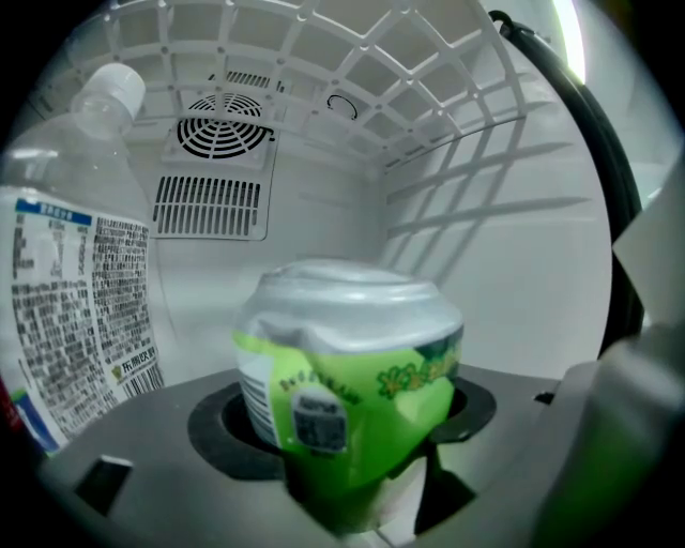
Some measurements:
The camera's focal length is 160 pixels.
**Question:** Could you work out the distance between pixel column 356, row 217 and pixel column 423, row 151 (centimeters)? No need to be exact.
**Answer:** 10 cm

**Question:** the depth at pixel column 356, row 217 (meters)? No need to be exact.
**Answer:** 0.17 m

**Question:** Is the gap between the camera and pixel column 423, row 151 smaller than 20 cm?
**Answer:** Yes

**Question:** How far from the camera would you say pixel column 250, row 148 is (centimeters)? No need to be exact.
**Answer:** 10 cm

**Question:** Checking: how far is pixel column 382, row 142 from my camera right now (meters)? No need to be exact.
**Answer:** 0.12 m

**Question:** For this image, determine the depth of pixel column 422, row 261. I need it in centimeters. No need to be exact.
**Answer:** 14 cm

